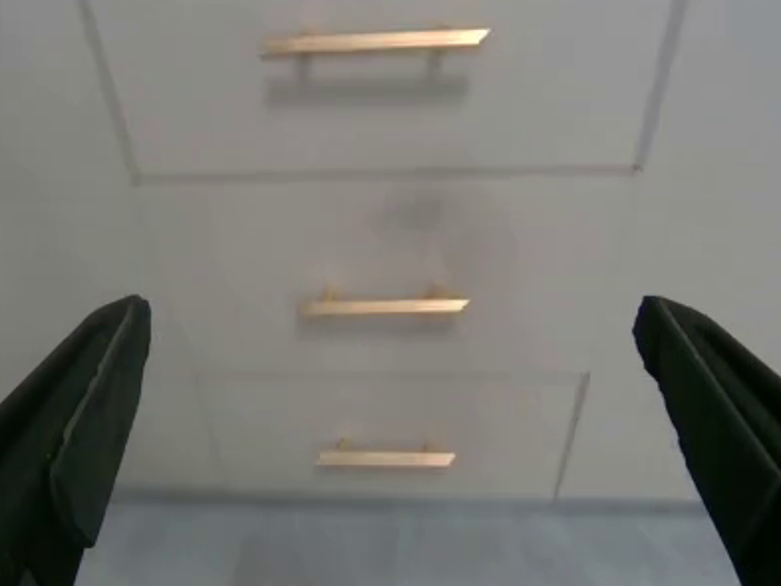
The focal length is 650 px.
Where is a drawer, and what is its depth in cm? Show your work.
Pixel: (531, 100)
Edges: (112, 73), (652, 73)
Size in pixels = 652 - 112 = 540 px
True size: about 37.7 cm
Distance = focal length * true size / size in pixels = 650 * 37.7 / 540 = 45.4 cm
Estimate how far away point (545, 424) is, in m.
0.674
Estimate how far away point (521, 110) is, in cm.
46.0
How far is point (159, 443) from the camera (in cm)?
75.8
